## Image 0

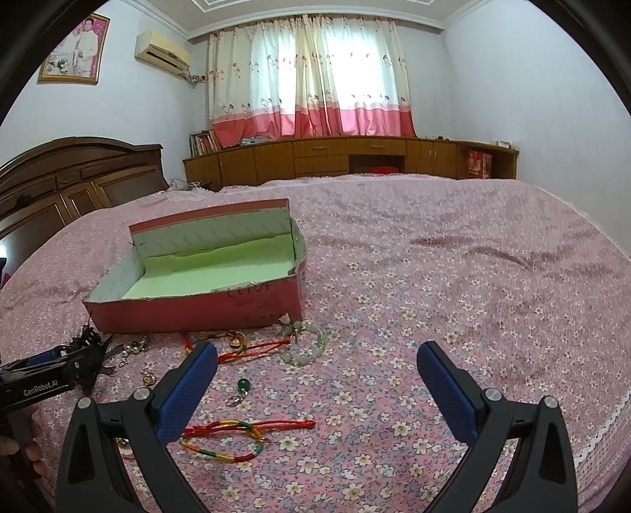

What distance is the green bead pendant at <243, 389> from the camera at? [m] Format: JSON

{"result_m": 0.16}

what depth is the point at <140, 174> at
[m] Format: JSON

{"result_m": 1.36}

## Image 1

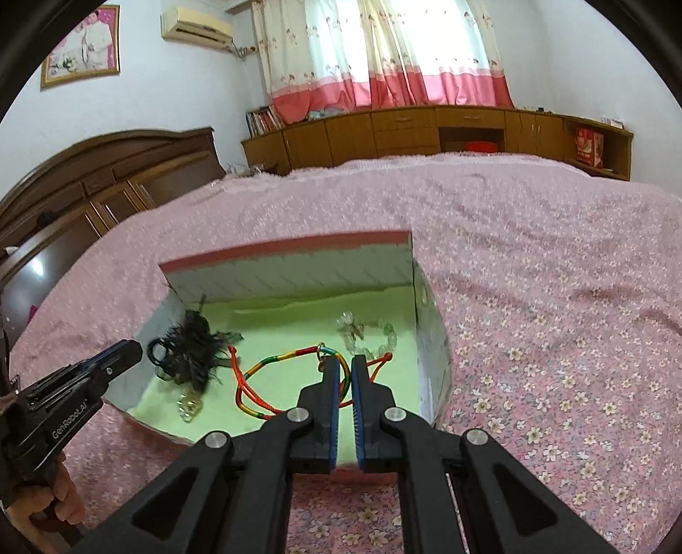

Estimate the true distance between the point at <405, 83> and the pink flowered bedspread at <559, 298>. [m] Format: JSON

{"result_m": 2.81}

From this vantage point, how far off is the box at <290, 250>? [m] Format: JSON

{"result_m": 0.23}

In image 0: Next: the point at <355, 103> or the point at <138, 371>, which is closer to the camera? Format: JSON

{"result": "point at <138, 371>"}

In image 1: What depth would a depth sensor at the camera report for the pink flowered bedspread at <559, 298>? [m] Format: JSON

{"result_m": 0.20}

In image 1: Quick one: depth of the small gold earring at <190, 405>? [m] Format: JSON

{"result_m": 0.19}

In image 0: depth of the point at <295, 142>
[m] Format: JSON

{"result_m": 2.29}

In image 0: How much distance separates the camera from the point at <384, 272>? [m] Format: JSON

{"result_m": 0.28}

